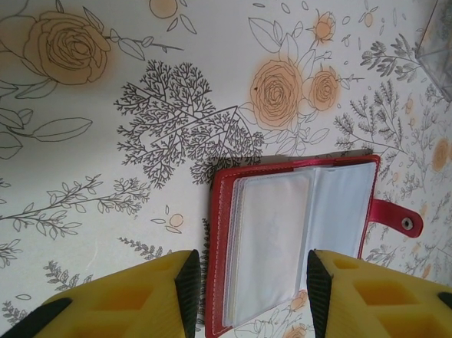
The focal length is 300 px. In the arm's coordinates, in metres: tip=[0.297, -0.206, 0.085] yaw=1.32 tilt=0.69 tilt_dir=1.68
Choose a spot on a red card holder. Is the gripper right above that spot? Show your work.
Red card holder: pixel (400, 218)
Where the gripper would land: (166, 199)
Offset right in the picture ~ 0.182 m
Offset up in the picture ~ -0.054 m
Picture right, in the arm's axes = (cos(yaw), sin(yaw)) = (cos(1.32), sin(1.32)) = (0.248, 0.969)
Picture up, in the arm's axes = (-sin(yaw), cos(yaw)) = (-0.969, 0.248)
Move = offset right * picture right + offset up * picture up = 0.182 * (0.248, 0.969) + (-0.054) * (-0.969, 0.248) = (0.097, 0.163) m
New position = tip + move = (0.297, -0.206) + (0.097, 0.163) = (0.394, -0.043) m
Distance to move = sqrt(0.097**2 + 0.163**2) = 0.190 m
Lined up (within 0.02 m)? 0.190 >= 0.02, so no
